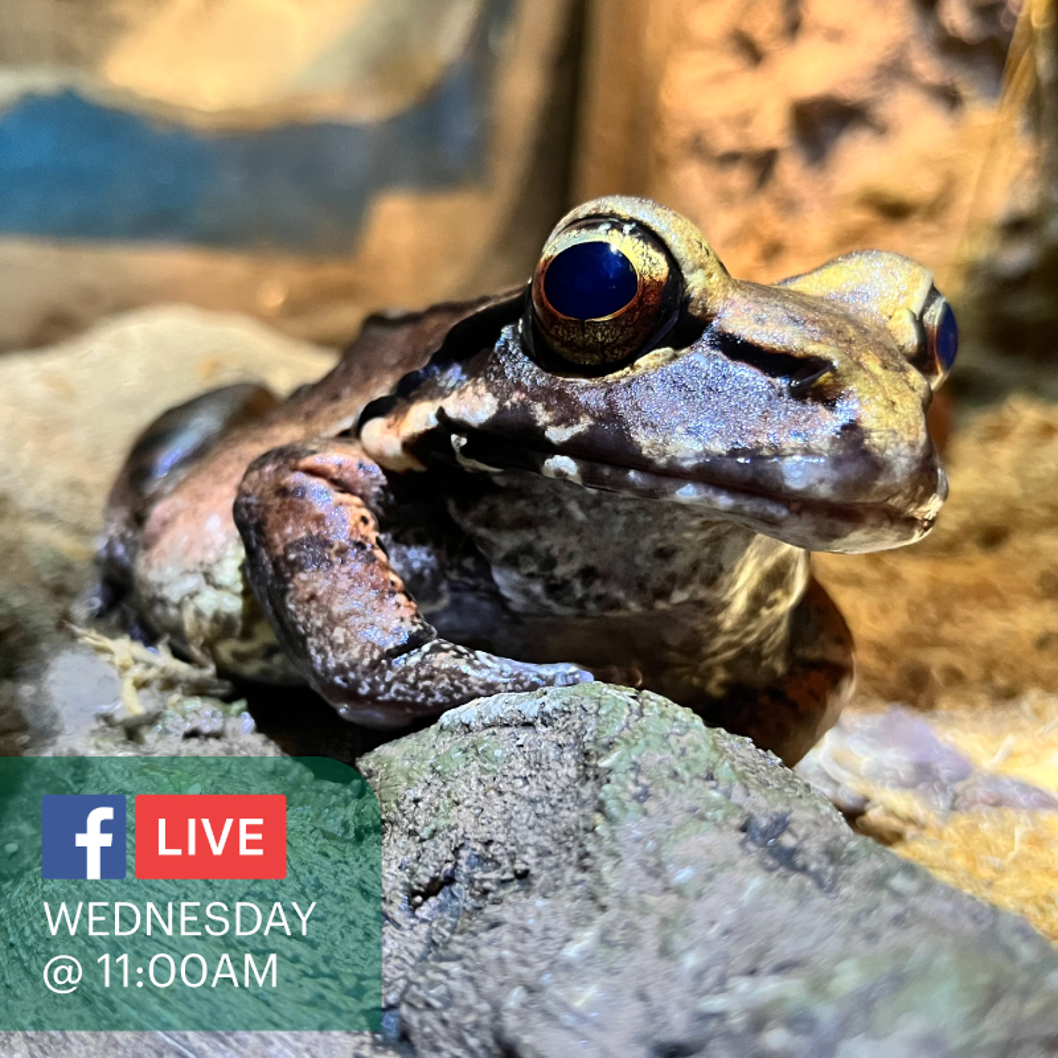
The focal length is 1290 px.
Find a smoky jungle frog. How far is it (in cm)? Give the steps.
Location: (558, 488)
Edges: (109, 574), (922, 415)
Size in the image = √((922 − 109)² + (574 − 415)²) = 828 px
Actual size ≈ 9.0 cm
Distance = focal length × actual size / size in the image = 1290 × 9.0 / 828 = 14.0 cm
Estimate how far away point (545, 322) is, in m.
0.130
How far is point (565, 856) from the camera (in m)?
0.111
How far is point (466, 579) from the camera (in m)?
0.148
